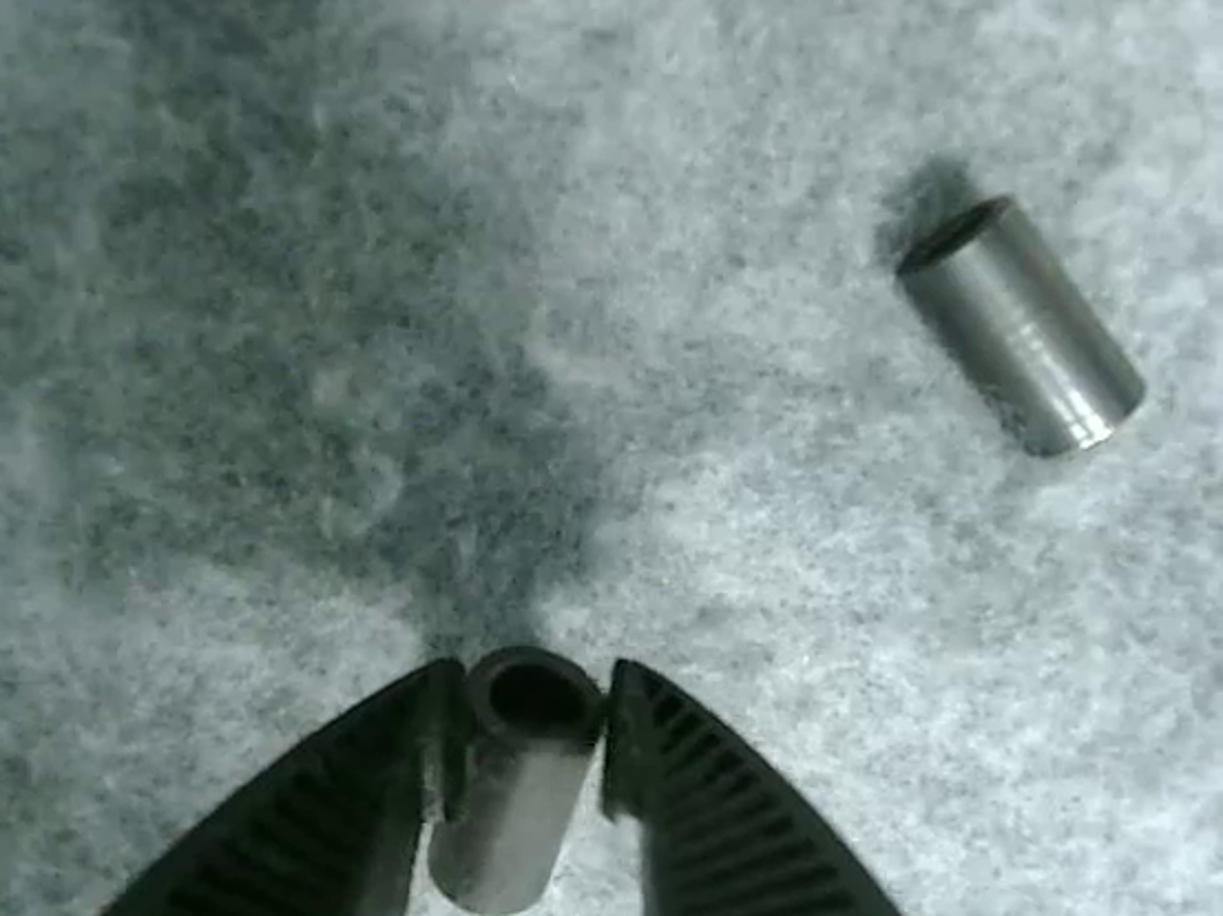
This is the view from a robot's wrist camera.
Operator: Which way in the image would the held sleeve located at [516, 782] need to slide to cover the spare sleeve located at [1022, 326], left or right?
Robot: right
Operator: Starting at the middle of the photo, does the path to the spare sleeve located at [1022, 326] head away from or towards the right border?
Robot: towards
